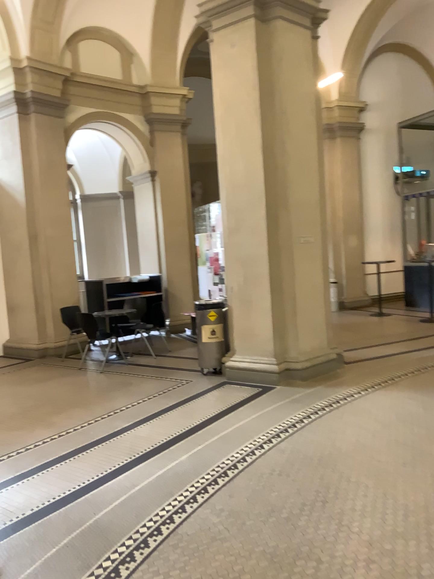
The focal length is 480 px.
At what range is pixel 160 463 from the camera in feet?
11.5

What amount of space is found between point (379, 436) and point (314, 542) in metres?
1.47

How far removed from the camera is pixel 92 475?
3381 millimetres

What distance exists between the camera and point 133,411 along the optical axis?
185 inches

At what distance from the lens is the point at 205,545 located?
8.14 ft

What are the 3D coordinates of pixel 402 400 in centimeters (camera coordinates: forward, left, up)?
(447, -170, -104)

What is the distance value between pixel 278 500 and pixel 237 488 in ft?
0.95

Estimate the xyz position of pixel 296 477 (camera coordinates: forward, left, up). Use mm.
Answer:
(3141, -507, -1227)

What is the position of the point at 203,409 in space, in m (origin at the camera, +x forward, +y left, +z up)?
(4.64, 0.14, -1.16)

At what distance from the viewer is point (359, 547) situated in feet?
7.82

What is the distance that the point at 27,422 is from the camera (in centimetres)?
457

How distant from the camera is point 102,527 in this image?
271 cm

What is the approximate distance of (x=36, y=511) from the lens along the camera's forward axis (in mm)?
2930

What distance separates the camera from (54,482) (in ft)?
10.9
